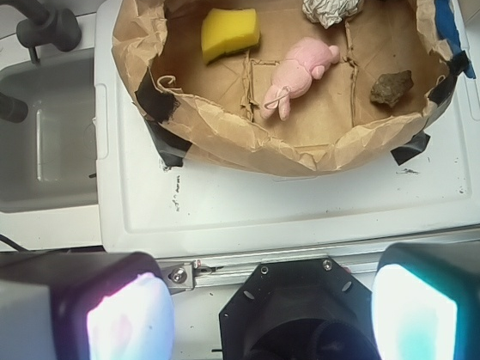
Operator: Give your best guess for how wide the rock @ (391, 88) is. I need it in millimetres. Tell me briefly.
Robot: The real-world width of the rock @ (391, 88) is close to 29 millimeters.
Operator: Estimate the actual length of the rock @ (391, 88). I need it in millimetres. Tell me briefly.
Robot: The estimated length of the rock @ (391, 88) is 43 millimeters.
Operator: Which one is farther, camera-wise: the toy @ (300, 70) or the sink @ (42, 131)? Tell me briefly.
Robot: Of the toy @ (300, 70) and the sink @ (42, 131), the camera is farther from the sink.
